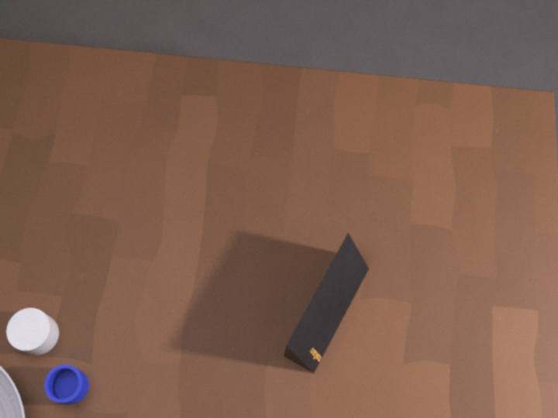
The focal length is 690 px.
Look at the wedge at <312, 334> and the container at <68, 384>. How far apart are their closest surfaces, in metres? 0.174
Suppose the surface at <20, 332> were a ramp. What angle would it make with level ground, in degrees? 0
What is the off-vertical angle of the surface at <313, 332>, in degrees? 26
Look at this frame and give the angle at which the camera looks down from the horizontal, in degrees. 70
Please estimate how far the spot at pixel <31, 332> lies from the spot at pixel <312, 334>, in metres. 0.243
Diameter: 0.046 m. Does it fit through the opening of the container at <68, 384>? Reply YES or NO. NO
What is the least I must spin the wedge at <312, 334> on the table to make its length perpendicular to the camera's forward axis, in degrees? 61
